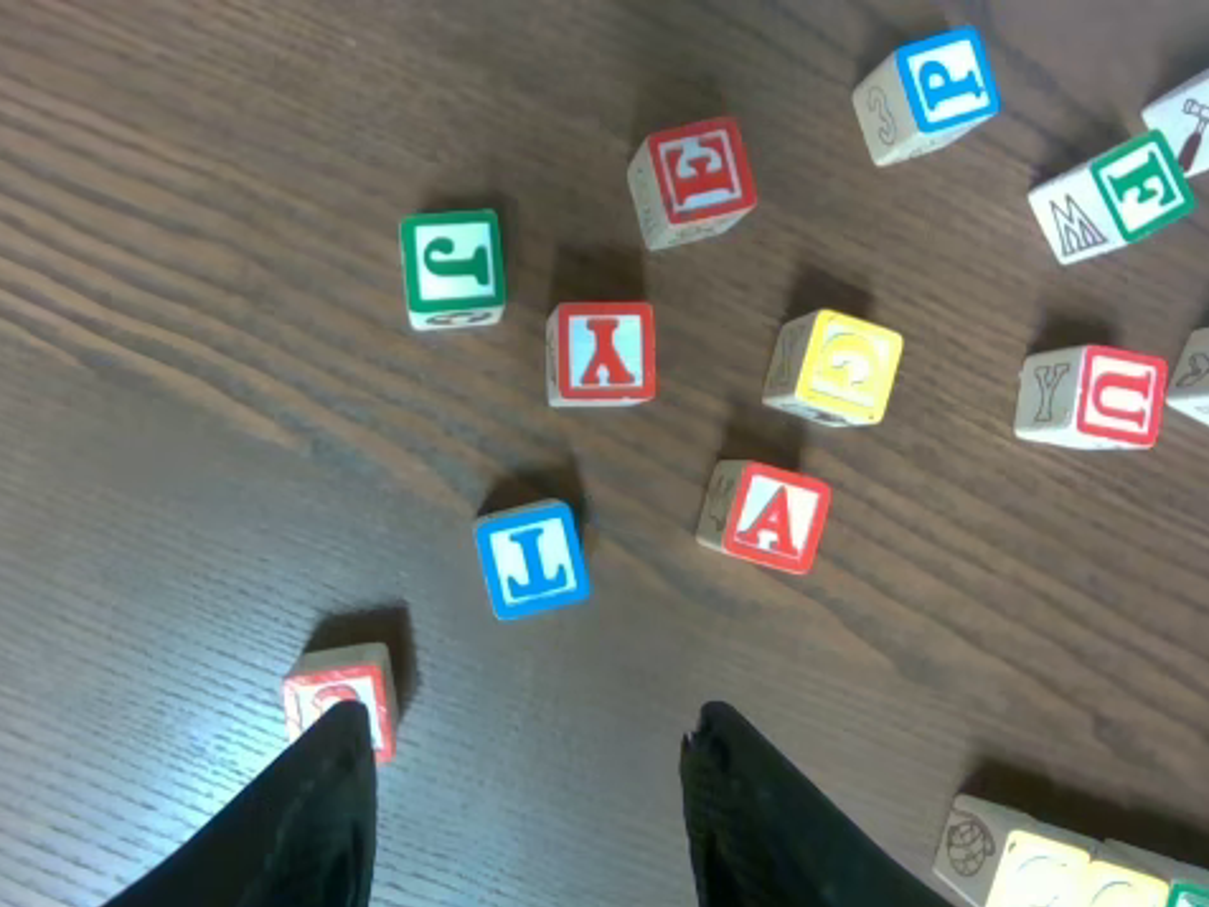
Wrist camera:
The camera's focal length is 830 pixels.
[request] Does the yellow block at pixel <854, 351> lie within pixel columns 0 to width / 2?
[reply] no
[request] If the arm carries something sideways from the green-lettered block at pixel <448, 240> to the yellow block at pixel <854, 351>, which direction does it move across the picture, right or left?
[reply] right
